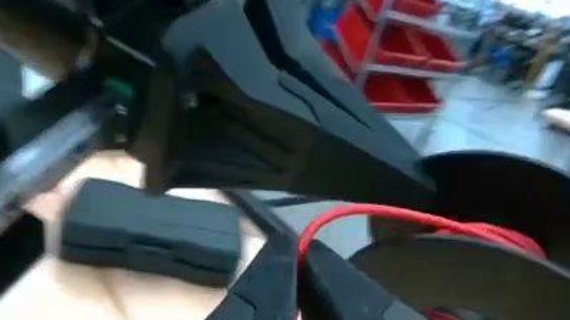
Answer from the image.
Assuming grippers parked at each side edge of the image and the closer one picks things up, will the right gripper pick up the round black reel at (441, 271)?
yes
The round black reel gets reached by a sideways scan starting at the image centre if the scan goes which way, left or right?
right
